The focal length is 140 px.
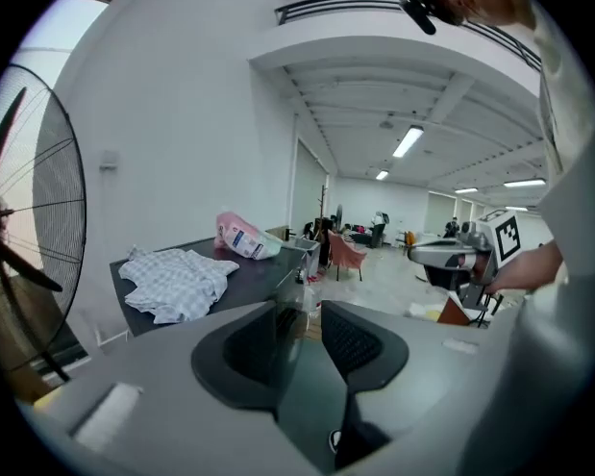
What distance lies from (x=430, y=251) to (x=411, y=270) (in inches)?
160.80

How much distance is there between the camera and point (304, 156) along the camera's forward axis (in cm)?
271.2

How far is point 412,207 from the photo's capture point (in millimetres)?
4306

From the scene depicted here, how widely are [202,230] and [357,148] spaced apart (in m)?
3.66

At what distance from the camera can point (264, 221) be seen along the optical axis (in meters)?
1.59

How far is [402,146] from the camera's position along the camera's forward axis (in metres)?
1.99

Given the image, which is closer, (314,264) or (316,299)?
(316,299)

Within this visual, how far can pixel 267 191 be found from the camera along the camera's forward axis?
1.53 meters

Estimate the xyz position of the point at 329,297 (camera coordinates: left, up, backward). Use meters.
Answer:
(-0.480, -0.908, -2.094)

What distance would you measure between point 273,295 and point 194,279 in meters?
0.18

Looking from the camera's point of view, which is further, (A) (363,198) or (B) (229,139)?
(A) (363,198)

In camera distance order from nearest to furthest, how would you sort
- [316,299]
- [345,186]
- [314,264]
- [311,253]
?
[316,299], [311,253], [314,264], [345,186]

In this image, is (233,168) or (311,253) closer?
(233,168)

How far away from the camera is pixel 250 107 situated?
972 mm

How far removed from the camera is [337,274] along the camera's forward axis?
2.68m

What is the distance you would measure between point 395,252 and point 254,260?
5.33 metres

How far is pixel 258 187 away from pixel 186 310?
53.19 inches

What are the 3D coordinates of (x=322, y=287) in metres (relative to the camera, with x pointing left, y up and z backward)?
(-0.420, -0.829, -2.362)

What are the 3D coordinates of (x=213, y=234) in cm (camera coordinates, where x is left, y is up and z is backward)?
(61.4, 2.6, -98.0)

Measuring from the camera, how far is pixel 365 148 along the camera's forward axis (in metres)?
2.92

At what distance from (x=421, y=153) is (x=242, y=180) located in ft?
12.05

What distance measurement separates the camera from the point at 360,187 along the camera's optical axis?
4.76 metres

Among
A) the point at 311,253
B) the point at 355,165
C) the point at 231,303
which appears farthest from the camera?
the point at 355,165
